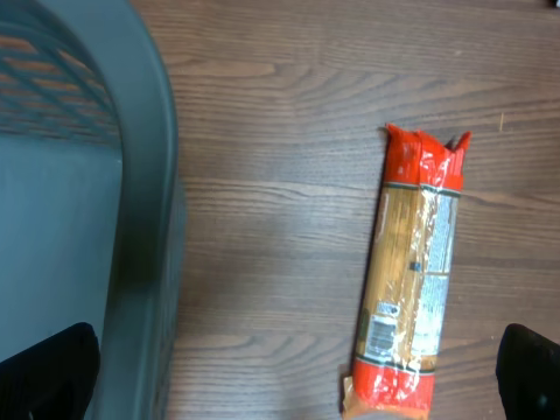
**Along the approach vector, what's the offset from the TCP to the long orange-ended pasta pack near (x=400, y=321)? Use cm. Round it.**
22

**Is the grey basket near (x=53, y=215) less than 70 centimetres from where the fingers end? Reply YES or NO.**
YES

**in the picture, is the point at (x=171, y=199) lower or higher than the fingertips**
higher

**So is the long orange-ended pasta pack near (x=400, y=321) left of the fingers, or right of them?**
right

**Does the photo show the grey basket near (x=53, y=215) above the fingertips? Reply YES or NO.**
YES

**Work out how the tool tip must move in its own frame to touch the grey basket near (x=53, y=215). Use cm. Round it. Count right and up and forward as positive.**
[-23, -9, 25]

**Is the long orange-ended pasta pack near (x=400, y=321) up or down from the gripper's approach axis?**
down

